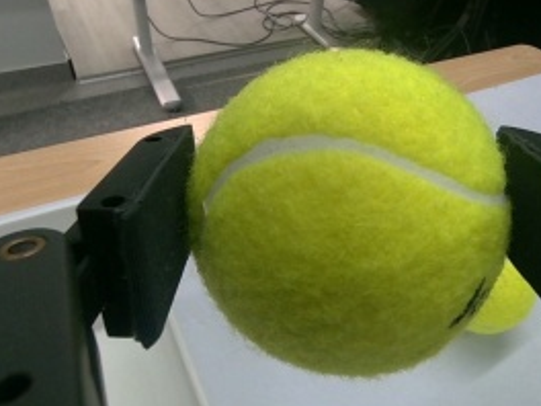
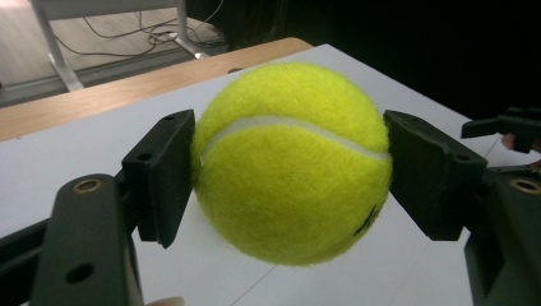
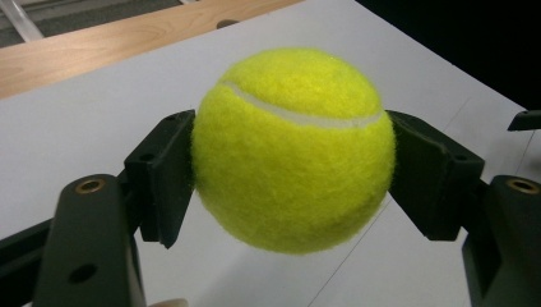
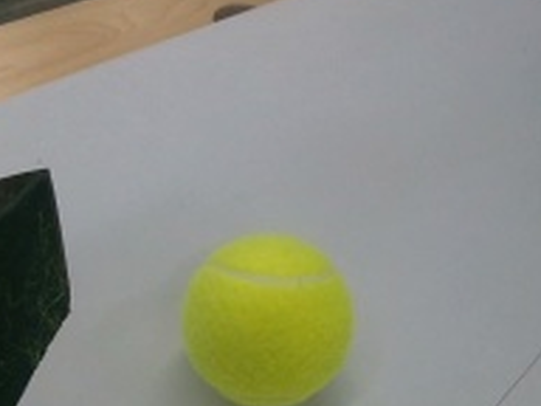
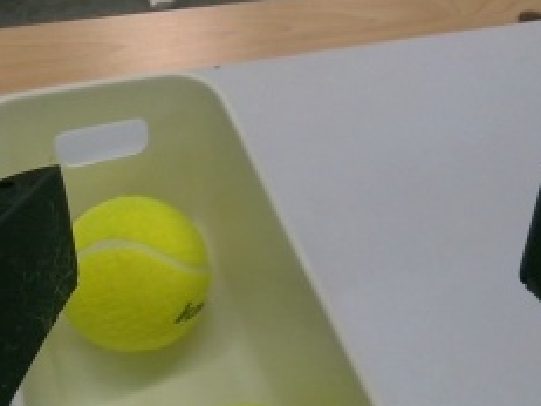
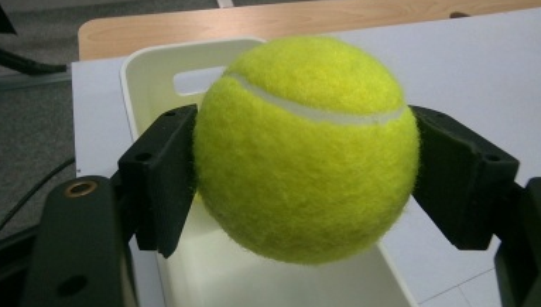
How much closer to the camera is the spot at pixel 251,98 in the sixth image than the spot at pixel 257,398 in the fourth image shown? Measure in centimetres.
13.4 cm
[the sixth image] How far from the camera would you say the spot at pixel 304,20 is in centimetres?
42.7 cm
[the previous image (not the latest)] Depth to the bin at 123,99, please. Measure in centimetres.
22.1 cm
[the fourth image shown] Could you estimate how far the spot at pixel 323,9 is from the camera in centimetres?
47.4 cm
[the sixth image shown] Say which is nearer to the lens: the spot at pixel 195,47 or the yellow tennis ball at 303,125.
The yellow tennis ball at 303,125
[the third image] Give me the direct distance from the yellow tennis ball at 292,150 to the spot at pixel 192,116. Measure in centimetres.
4.7 cm
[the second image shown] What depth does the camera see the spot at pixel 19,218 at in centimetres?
25.0 cm
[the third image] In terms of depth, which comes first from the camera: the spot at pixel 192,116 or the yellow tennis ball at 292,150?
The yellow tennis ball at 292,150
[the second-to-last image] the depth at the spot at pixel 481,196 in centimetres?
33.2 cm
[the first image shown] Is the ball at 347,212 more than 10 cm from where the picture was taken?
No
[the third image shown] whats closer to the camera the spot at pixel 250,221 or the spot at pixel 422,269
The spot at pixel 250,221
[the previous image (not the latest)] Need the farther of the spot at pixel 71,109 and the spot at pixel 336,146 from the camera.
The spot at pixel 336,146
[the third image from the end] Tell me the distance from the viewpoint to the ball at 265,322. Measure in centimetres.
20.6 cm
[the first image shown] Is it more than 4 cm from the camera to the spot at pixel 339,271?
Yes
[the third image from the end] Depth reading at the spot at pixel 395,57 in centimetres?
44.3 cm
